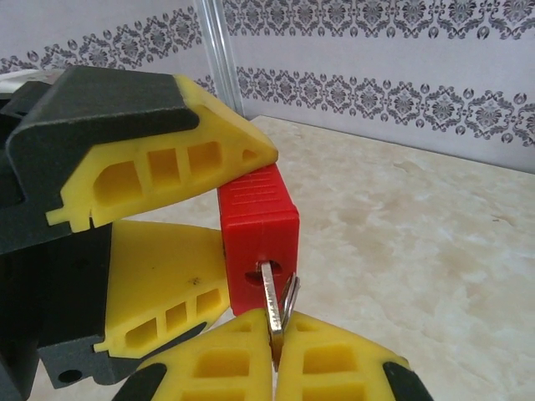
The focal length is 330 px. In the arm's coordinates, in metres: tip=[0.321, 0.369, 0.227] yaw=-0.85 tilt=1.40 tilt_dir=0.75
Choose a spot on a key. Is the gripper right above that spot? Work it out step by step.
Key: at (269, 296)
Going straight down, the gripper lands at: (269, 328)
Gap right in the picture ≈ 0.002 m
Gap up in the picture ≈ -0.001 m
Picture right, in the arm's axes = (cos(yaw), sin(yaw)) = (cos(-0.85), sin(-0.85)) = (0.660, -0.751)
Picture up, in the arm's axes = (-sin(yaw), cos(yaw)) = (0.751, 0.660)
Move = gap right × picture right + gap up × picture up = 0.002 × (0.660, -0.751) + (-0.001) × (0.751, 0.660) = (0.001, -0.002) m
Goal = tip + move = (0.321, 0.369) + (0.001, -0.002) = (0.322, 0.367) m
Distance to move = √(0.001² + (-0.002)²) = 0.002 m
Lined up (within 0.02 m)? 0.002 < 0.02, so yes
